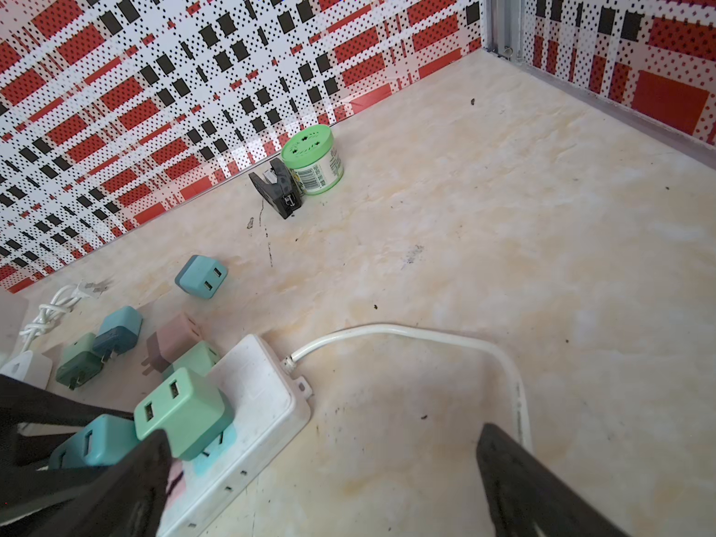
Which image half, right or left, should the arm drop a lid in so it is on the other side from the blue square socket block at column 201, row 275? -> right
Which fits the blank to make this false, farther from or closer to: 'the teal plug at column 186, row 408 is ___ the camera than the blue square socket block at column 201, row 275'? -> farther from
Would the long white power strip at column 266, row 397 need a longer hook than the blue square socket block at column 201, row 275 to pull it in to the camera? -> no
